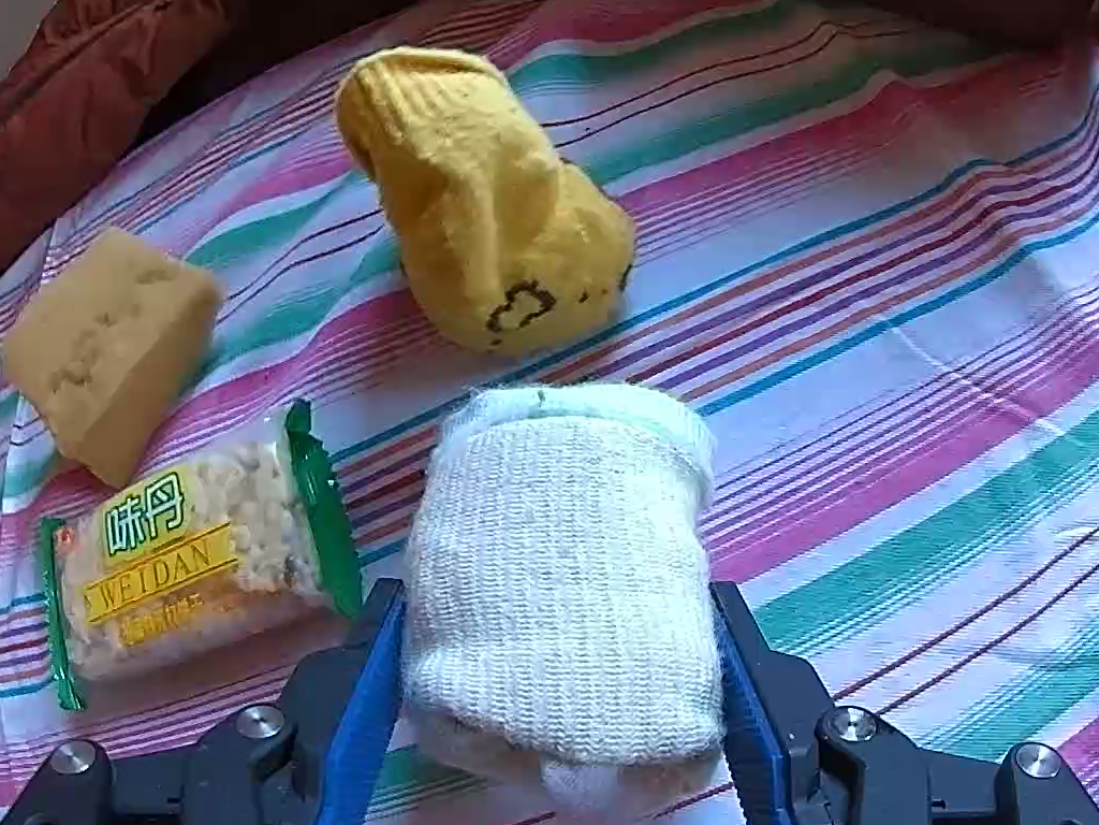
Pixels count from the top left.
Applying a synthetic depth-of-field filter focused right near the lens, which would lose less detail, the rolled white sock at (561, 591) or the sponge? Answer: the rolled white sock
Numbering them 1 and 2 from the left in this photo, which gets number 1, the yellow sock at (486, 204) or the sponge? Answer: the sponge
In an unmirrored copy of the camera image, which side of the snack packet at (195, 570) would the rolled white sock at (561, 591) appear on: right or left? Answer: right
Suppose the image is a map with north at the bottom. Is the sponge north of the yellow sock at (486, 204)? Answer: yes
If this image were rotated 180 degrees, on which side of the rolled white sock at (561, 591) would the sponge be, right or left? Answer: right
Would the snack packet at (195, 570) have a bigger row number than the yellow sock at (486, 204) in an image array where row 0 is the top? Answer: yes
